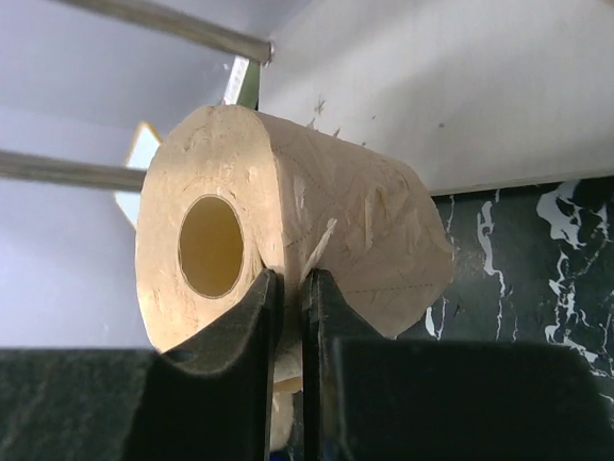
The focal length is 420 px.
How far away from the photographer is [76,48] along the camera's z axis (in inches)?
25.84

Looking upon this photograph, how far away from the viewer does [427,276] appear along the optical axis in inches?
7.07

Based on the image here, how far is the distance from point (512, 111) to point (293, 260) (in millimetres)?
155

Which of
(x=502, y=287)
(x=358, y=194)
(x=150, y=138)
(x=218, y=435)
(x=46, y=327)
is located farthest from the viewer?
(x=46, y=327)

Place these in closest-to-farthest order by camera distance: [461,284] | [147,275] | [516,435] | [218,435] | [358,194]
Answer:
[516,435] < [218,435] < [358,194] < [147,275] < [461,284]

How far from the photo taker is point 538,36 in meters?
0.203

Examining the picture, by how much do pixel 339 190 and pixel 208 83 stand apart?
698 mm

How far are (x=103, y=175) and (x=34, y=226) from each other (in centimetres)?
62.1

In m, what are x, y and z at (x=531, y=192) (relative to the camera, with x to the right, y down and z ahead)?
(0.147, -0.025, 0.269)

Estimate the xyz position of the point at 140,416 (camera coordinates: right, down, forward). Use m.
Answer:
(-0.013, 0.014, 0.032)

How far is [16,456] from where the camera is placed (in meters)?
0.029

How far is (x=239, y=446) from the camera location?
0.210 feet

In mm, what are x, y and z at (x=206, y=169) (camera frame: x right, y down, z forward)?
(-40, -24, 168)

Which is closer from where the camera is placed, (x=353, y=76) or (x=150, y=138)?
(x=353, y=76)

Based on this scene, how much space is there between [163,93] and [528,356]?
2.837 ft

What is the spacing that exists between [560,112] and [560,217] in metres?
0.085

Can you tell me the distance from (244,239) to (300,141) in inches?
1.58

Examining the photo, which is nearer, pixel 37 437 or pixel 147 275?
pixel 37 437

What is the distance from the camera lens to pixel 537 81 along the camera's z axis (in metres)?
0.203

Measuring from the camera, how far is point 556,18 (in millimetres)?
197

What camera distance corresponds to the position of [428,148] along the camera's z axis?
26.2 centimetres

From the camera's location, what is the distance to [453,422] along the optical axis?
0.030 m

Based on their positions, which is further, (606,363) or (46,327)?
(46,327)
